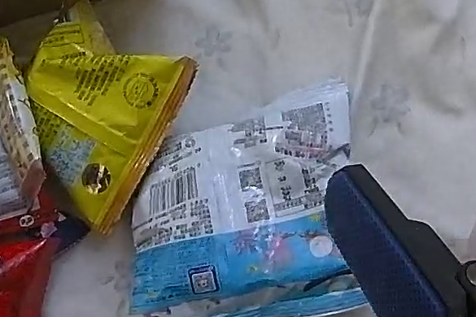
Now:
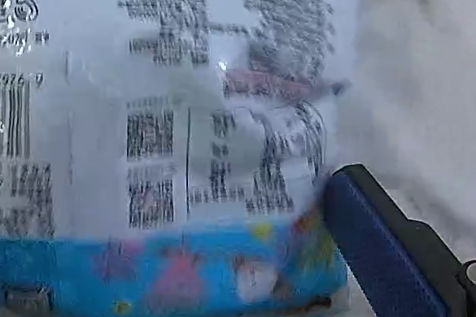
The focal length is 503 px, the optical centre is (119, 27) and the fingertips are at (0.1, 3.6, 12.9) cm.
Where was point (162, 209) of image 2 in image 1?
[263, 213]
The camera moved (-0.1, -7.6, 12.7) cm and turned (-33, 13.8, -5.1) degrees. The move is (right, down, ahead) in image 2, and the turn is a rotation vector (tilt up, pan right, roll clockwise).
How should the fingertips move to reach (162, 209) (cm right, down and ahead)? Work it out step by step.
Same point in image 1: (263, 213)
Lens distortion: too large to triangulate
Depth by eye ≈ 9.8 cm
Right of the camera ≈ 0.9 cm
Down from the camera ≈ 3.7 cm
From the fingertips = (right, down, depth) - fingertips = (0.9, 3.7, 9.8) - (0.1, 3.6, 12.9) = (0.8, 0.1, -3.1) cm
Between the fingers? maybe
